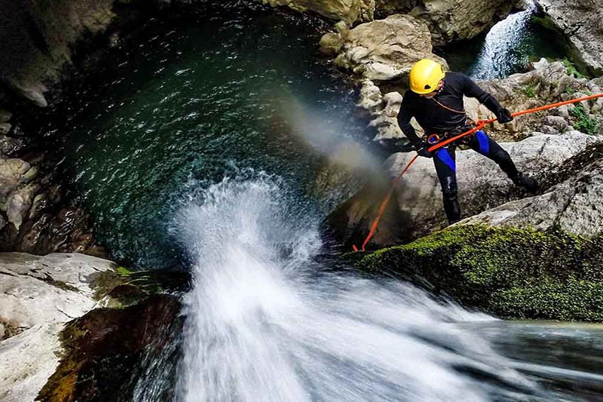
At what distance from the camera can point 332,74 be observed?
36.4 ft

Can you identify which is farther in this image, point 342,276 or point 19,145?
point 19,145

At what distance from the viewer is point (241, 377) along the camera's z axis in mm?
4574

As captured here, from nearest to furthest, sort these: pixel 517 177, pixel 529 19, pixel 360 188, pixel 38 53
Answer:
pixel 517 177, pixel 360 188, pixel 38 53, pixel 529 19

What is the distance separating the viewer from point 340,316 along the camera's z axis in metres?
5.03

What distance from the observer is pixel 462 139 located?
582 cm

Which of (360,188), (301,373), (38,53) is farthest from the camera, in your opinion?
(38,53)

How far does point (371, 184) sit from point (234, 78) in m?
5.26

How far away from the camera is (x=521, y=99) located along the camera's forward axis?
953 centimetres

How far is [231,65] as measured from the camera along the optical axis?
1119cm

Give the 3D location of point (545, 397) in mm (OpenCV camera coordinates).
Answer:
(1997, 1611, 3393)

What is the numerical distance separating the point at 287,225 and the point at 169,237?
211cm

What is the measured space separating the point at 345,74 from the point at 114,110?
588 cm

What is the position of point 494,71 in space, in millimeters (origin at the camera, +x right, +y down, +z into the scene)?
(5867, -3934, 12570)

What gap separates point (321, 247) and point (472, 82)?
3.33 m

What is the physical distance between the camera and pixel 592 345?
3.41 metres

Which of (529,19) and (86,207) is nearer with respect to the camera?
(86,207)

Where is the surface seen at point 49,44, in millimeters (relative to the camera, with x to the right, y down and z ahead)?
(-6044, -3758, 9930)

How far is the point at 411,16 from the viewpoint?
41.9 ft

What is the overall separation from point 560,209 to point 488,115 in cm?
559

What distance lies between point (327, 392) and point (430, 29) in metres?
12.3

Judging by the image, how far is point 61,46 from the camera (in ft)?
33.7

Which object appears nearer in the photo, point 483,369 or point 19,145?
point 483,369
